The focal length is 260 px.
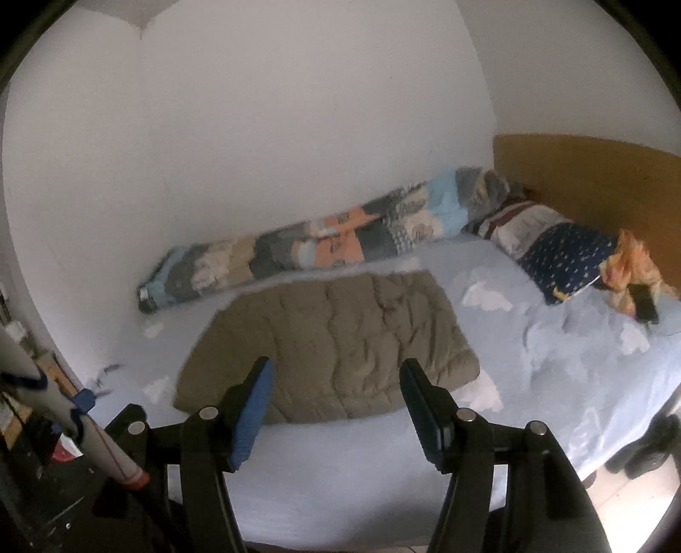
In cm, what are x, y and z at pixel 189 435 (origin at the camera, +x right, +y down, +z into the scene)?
(-4.5, 4.4, 6.3)

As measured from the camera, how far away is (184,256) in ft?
3.77

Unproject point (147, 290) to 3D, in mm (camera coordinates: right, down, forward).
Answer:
(-865, -19, 978)

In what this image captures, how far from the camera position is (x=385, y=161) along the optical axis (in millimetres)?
1239

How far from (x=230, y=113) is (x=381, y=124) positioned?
0.82 meters

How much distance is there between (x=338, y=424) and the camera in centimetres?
38.4

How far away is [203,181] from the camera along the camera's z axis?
127.8cm

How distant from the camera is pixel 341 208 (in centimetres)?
136.5

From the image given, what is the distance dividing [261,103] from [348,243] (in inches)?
37.56

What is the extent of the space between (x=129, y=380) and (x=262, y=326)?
1.771ft

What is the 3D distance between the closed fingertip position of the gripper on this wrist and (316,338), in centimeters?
30.3

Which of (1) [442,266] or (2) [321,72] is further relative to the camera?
(2) [321,72]

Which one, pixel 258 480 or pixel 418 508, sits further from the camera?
pixel 258 480

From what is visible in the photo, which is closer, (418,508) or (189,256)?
(418,508)

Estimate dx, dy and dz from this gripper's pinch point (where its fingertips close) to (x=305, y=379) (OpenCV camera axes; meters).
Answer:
(-0.046, 0.092, 0.248)

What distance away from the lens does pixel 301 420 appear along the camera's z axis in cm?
37.3

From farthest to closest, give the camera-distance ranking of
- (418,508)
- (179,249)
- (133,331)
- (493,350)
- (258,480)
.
(179,249), (133,331), (493,350), (258,480), (418,508)

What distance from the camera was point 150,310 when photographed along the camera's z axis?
101.0 centimetres

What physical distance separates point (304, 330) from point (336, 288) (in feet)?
0.42

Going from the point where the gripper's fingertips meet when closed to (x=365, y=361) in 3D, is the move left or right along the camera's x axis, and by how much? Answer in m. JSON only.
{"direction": "right", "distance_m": 0.043}

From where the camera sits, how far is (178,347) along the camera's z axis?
70.2 cm

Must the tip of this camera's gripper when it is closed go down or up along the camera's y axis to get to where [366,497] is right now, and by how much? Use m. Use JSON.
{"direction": "down", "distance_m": 0.240}

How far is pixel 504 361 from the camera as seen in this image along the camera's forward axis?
1.288ft

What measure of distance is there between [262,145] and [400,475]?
146.9 cm

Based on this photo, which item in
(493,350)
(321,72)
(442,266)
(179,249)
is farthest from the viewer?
(179,249)

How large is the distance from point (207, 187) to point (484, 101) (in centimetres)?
170.8

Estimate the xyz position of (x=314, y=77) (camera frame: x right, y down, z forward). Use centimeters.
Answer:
(-11.0, -113.2, 100.9)
